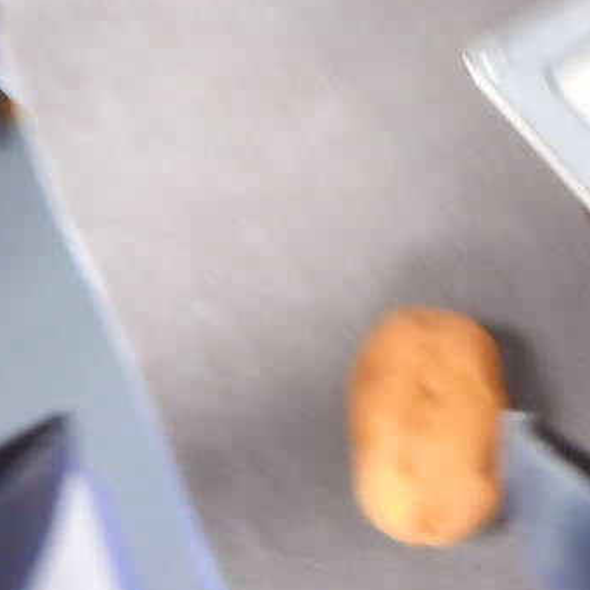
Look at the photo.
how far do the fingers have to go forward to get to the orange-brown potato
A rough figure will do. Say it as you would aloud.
One hundred thirty-two millimetres.

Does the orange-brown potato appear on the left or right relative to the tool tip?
Right.

